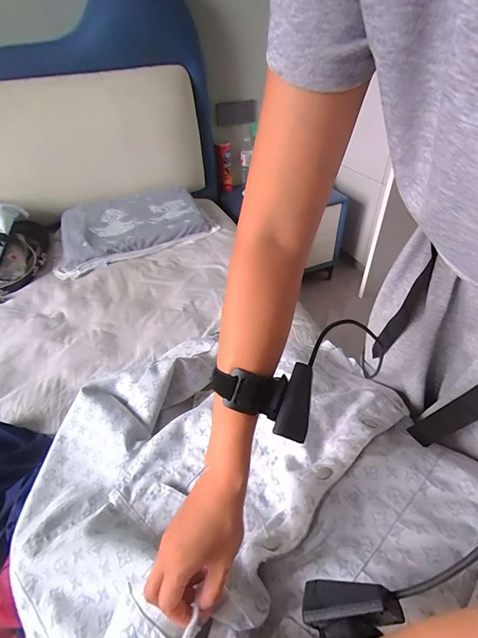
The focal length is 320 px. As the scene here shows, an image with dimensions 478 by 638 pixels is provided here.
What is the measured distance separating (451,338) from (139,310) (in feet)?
2.483

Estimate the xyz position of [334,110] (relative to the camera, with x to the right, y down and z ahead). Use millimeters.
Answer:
(63, -139, 212)

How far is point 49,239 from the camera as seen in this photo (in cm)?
124.6

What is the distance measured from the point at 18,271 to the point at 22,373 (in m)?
0.425

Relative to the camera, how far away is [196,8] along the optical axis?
109.3 cm

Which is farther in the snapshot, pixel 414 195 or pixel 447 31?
pixel 414 195

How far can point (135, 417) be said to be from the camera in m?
0.517

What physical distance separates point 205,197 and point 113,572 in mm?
1343

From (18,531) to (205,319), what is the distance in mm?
566

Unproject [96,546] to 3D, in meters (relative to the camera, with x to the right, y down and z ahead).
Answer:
(-0.161, 0.258, 0.361)

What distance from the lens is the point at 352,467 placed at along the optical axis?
1.274ft

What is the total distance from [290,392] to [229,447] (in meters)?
0.074

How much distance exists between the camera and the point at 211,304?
0.909 meters

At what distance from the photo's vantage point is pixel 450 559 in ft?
1.036

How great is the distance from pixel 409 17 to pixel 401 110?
0.153 feet

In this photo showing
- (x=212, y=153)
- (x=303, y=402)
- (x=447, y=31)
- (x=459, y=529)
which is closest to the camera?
(x=447, y=31)

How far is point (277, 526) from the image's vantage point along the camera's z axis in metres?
0.378

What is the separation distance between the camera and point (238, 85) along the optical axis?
1.329 metres

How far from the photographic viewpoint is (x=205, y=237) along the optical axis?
1.185 m

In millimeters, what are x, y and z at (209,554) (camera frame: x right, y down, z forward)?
(-25, 196, 266)

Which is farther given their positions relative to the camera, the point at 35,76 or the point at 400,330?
the point at 35,76

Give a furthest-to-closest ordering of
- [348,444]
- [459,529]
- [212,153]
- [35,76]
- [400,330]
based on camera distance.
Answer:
[212,153]
[35,76]
[400,330]
[348,444]
[459,529]

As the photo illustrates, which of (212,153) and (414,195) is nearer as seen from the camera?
(414,195)
